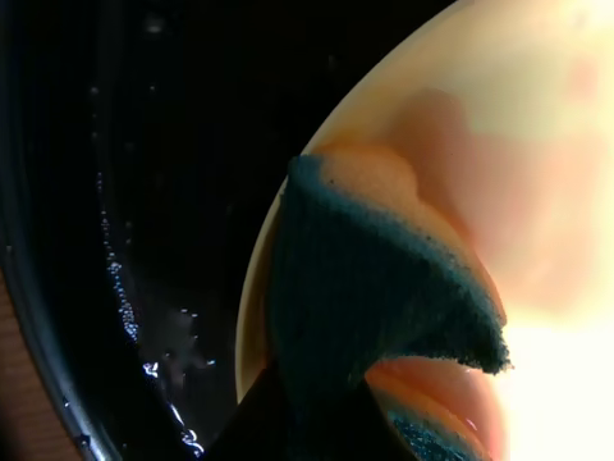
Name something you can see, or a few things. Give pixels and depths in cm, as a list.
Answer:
- dark green sponge (363, 301): 8.2 cm

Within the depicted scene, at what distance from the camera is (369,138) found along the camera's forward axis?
9.6 cm

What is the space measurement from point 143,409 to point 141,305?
32mm

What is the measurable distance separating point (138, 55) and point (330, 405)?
0.090 metres

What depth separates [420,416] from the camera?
105mm

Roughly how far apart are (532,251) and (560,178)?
1.9 cm

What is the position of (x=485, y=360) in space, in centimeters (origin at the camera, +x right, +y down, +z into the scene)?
(4.8, 3.5, 11.1)

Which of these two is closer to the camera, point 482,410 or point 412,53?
point 412,53

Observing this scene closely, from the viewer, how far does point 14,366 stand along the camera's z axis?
0.121m

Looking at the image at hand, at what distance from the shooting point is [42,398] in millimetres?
123

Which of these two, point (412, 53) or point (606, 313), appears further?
point (606, 313)

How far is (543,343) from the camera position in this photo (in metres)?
0.112

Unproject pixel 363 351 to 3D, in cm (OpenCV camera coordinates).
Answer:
(1.1, 2.4, 8.1)

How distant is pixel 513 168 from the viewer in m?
0.098

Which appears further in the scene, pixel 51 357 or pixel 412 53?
pixel 51 357

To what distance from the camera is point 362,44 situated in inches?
3.75

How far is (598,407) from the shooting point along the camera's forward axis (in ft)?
0.375

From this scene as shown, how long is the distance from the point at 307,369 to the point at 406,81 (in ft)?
0.213
